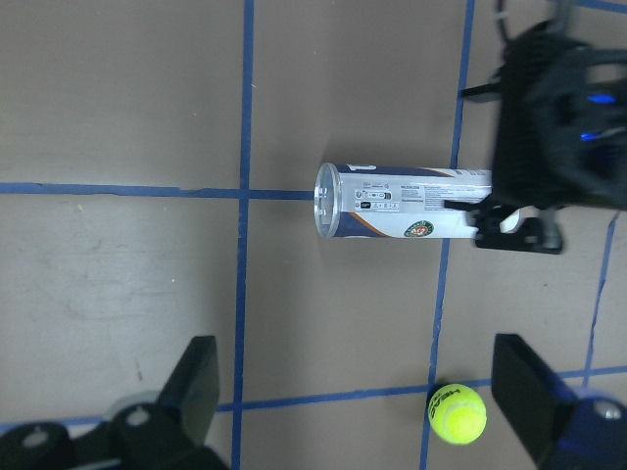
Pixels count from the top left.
[request] Checking: how far is pixel [291, 263] from my camera right now? Roughly is fine.
[reply] 50 cm
[request] Determine the distance from pixel [177, 295] to pixel [165, 80]. Roughly is fine.
[reply] 21 cm
[request] At what distance from the camera does pixel [458, 49] appear? Roughly is fine.
[reply] 51 cm
[request] I'd like the distance from the camera to pixel [459, 192]. Roughly is fine.
[reply] 46 cm
[request] depth of pixel [229, 43]
Roughly is fine.
[reply] 45 cm
[request] Looking at this photo, what's the depth of pixel [165, 80]? Roughly is fine.
[reply] 44 cm
[request] If I'm looking through this camera, how far away is pixel [177, 295]? Roughly is fine.
[reply] 48 cm
